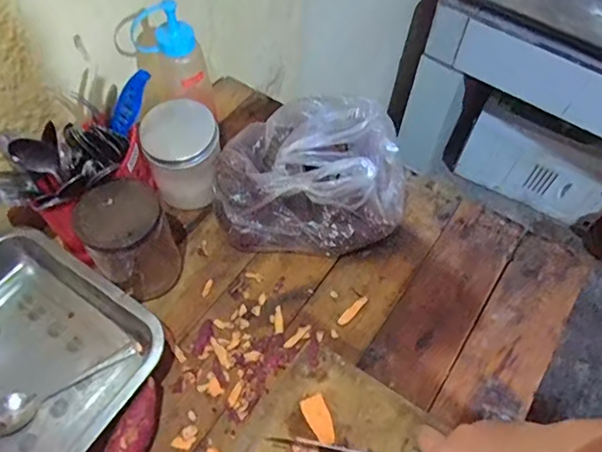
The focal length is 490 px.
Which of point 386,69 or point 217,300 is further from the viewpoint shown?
point 386,69

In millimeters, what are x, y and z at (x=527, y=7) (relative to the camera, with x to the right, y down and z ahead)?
(548, -526, 1195)

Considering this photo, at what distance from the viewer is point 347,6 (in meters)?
1.543

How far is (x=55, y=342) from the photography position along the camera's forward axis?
536 millimetres

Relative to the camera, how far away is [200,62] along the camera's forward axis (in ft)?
1.929

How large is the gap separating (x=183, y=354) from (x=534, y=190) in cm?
133.9

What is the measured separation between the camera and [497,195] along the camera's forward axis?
1.618 metres

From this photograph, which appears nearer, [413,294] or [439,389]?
[439,389]

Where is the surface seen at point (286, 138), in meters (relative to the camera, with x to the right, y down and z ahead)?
(-0.018, -0.104, 0.590)

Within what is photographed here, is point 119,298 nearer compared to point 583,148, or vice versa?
point 119,298

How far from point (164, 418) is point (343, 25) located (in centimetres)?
139.6

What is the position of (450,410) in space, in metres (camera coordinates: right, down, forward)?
(0.155, 0.191, 0.511)

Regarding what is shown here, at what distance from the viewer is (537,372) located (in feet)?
1.750

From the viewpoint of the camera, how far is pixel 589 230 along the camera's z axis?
1516mm

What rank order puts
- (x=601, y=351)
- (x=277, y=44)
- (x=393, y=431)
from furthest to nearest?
(x=601, y=351), (x=277, y=44), (x=393, y=431)

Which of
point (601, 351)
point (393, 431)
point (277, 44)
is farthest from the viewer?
point (601, 351)

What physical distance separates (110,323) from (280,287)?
0.194 meters

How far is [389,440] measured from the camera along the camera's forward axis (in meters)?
0.481

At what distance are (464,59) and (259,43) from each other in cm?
65.1

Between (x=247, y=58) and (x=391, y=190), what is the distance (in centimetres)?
35.3

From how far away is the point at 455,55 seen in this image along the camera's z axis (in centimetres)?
123.9

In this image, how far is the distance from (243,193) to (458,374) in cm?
30.7

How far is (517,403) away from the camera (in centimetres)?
51.6
